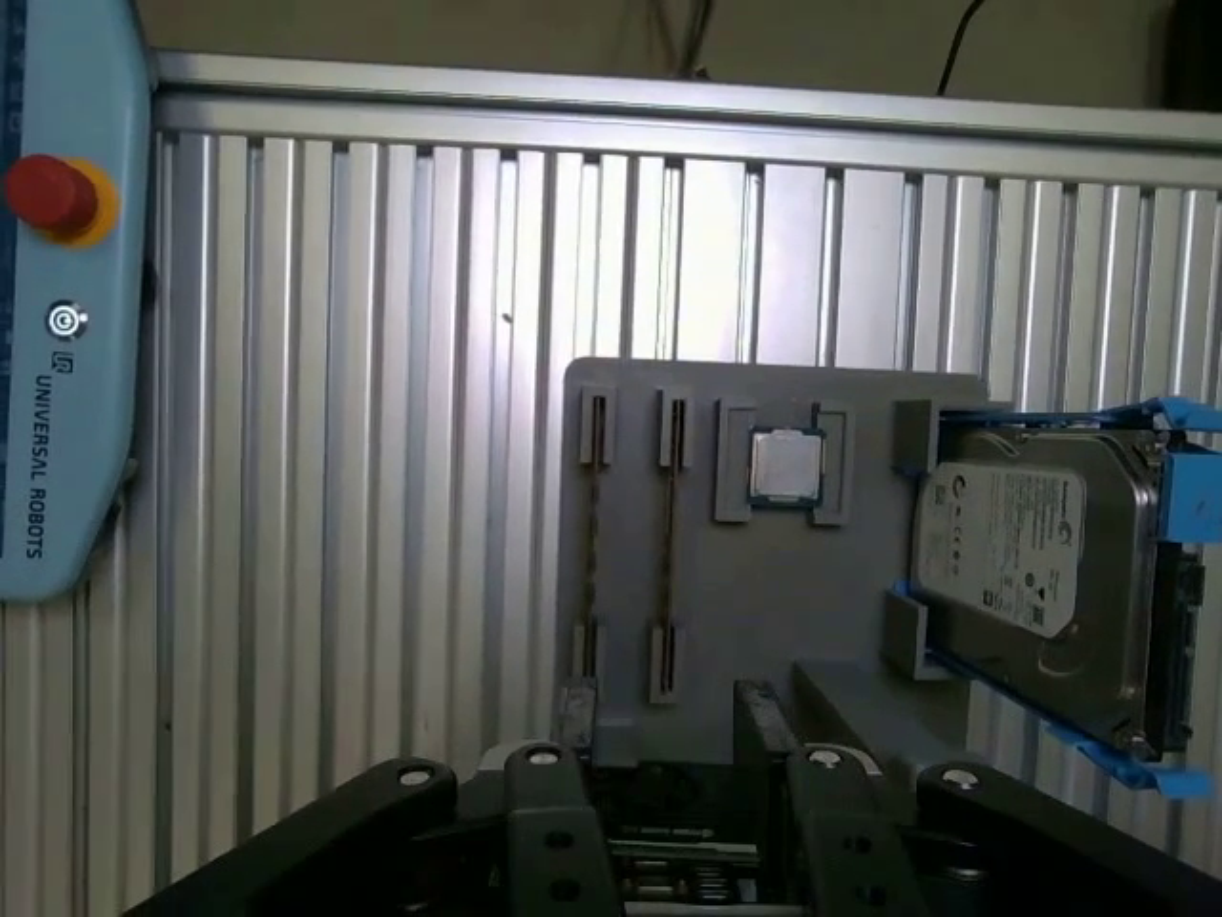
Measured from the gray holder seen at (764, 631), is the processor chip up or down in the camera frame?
up
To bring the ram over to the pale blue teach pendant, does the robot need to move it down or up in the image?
up
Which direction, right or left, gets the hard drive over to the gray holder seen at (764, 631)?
left
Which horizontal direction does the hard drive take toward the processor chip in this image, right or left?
left
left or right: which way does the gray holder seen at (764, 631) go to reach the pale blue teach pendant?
left
